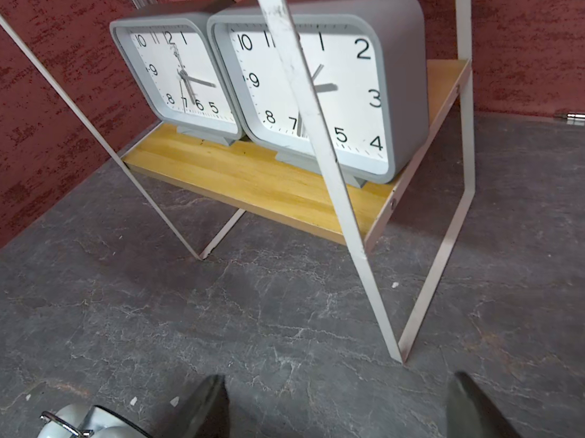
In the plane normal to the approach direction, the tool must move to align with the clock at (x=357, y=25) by 1 cm to the right and 8 cm up.
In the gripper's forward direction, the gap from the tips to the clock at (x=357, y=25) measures 12 cm.
